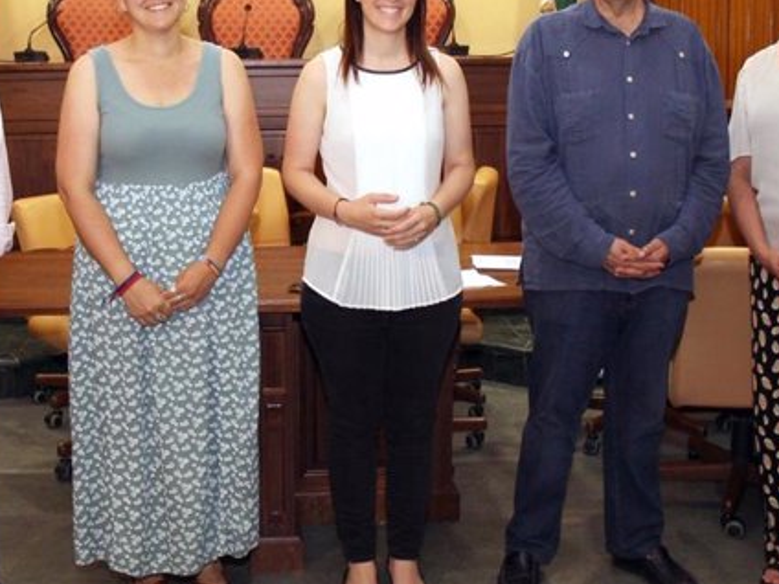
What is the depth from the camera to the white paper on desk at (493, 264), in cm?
364.3
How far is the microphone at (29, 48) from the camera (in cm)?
681.6
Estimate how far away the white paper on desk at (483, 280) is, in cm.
336.8
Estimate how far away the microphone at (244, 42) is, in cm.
673.0
